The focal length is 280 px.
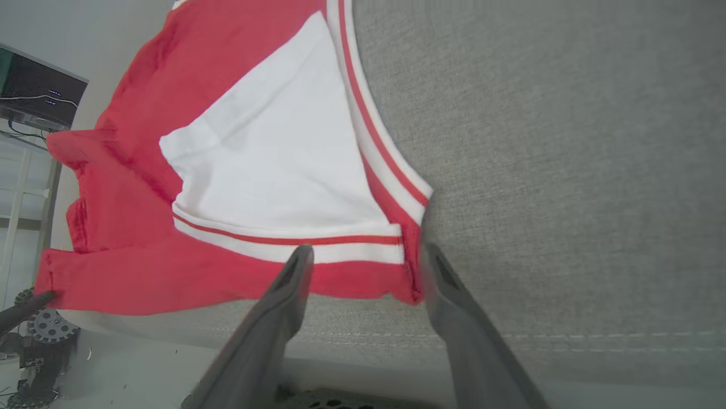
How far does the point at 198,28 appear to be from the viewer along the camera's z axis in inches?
8.58

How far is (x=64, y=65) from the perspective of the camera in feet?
2.721

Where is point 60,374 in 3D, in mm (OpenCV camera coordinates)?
(-1426, 809, 1226)

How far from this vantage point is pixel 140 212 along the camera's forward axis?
0.814 ft

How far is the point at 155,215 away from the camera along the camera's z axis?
232 mm

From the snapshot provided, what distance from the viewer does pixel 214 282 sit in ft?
0.592

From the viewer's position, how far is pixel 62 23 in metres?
0.697

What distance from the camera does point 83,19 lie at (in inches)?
27.58

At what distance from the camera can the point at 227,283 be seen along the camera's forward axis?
0.175 metres

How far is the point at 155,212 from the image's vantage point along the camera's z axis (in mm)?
233

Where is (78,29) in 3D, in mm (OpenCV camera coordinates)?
(-784, -479, 725)
